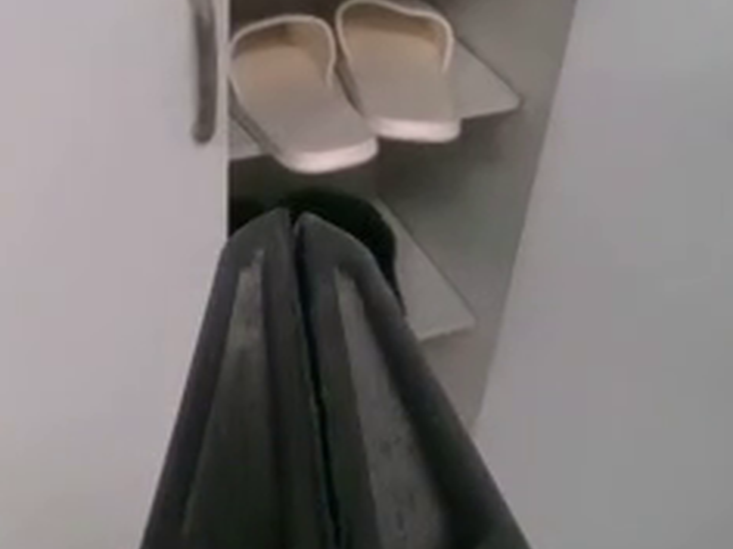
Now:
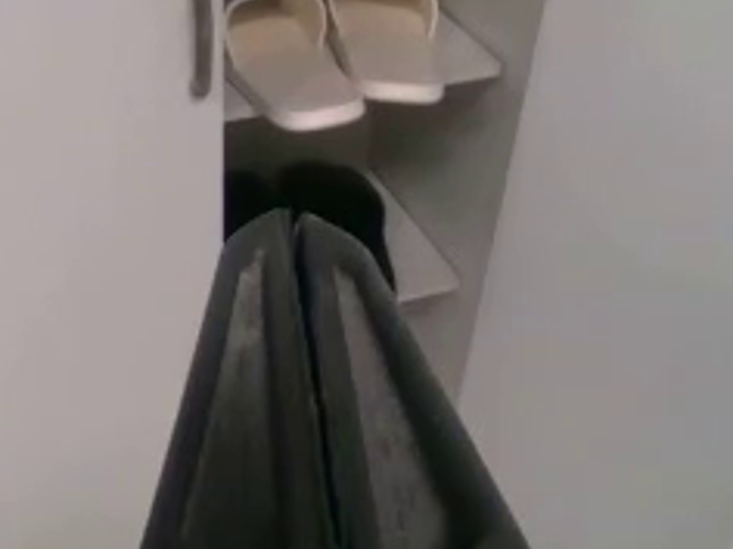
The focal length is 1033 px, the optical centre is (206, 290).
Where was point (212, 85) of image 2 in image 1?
[217, 127]
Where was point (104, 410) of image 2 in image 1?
[102, 463]
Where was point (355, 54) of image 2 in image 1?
[366, 88]
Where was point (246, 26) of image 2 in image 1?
[251, 58]
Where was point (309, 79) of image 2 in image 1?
[318, 115]
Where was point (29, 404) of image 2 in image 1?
[23, 458]
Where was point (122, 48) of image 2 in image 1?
[120, 90]
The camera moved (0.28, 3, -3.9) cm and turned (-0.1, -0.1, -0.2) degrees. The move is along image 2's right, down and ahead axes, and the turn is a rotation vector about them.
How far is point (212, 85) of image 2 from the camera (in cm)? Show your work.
Match in image 1: (217, 127)
Lens distortion: small
Corrected for the turn = (217, 127) rotated by (0.1, 0.1, 0.2) degrees = (219, 125)
Shift in y = 125 - 85 = 40 px
Pixels from centre = 125 - 290 = -165 px
Depth = (focal length * move down - pixels from centre * move ahead) / shift = (1033 * 3 - (-165) * (-3.9)) / 40 = (3099 - 643.5) / 40 = 2455.5 / 40 = 61.4 cm
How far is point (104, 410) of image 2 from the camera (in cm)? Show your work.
Match in image 1: (102, 463)
Lens distortion: small
Corrected for the turn = (102, 463) rotated by (0.1, 0.1, 0.2) degrees = (103, 461)
Shift in y = 461 - 410 = 51 px
Pixels from centre = 461 - 290 = 171 px
Depth = (focal length * move down - pixels from centre * move ahead) / shift = (1033 * 3 - 171 * (-3.9)) / 51 = (3099 - (-666.9)) / 51 = 3765.9 / 51 = 73.8 cm
